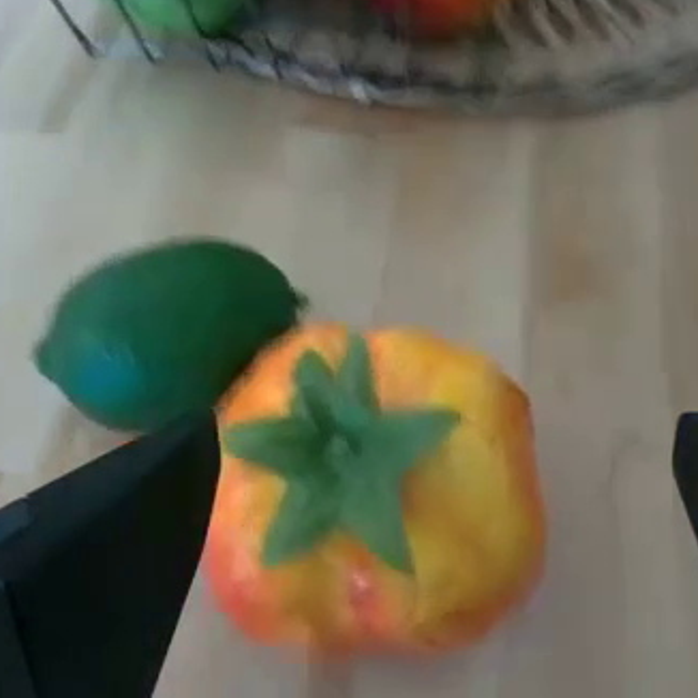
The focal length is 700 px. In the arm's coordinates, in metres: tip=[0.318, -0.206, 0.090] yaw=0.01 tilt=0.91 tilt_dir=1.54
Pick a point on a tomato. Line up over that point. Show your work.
Tomato: pixel (380, 489)
Where the gripper would land: (434, 490)
Gap right in the image ≈ -0.010 m
Gap up in the image ≈ -0.001 m
Image right, in the arm's axes = (cos(yaw), sin(yaw)) = (cos(0.01), sin(0.01)) = (1.000, 0.010)
Image up, in the arm's axes = (-sin(yaw), cos(yaw)) = (-0.010, 1.000)
Move = gap right × image right + gap up × image up = -0.010 × (1.000, 0.010) + (-0.001) × (-0.010, 1.000) = (-0.010, -0.001) m
Goal = tip + move = (0.318, -0.206) + (-0.010, -0.001) = (0.308, -0.207) m
Length of the move = √((-0.010)² + (-0.001)²) = 0.010 m
Lined up already (within 0.02 m)? 0.010 < 0.02, so yes
